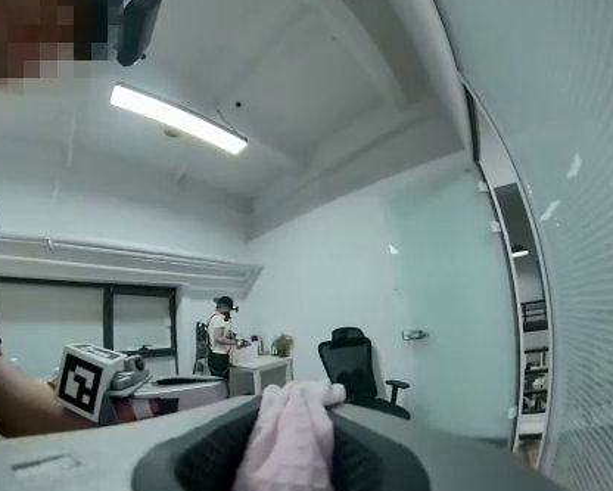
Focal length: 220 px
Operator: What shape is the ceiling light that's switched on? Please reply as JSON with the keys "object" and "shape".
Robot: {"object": "ceiling light", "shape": "long rectangle"}
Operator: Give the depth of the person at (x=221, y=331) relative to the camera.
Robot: Approximately 231 cm.
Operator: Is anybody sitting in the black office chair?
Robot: No, the black office chair is empty.
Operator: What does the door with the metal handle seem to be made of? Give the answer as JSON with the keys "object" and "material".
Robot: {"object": "door", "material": "frosted glass"}
